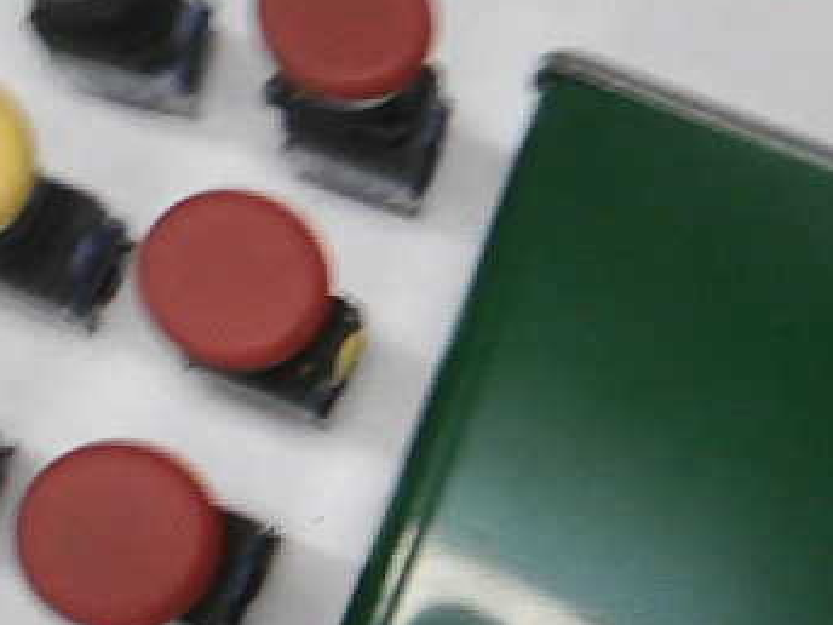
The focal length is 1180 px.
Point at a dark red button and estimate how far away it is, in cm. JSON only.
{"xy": [119, 534], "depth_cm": 22.7}
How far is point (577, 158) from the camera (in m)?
0.25
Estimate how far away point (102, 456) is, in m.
0.23
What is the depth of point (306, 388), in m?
0.27
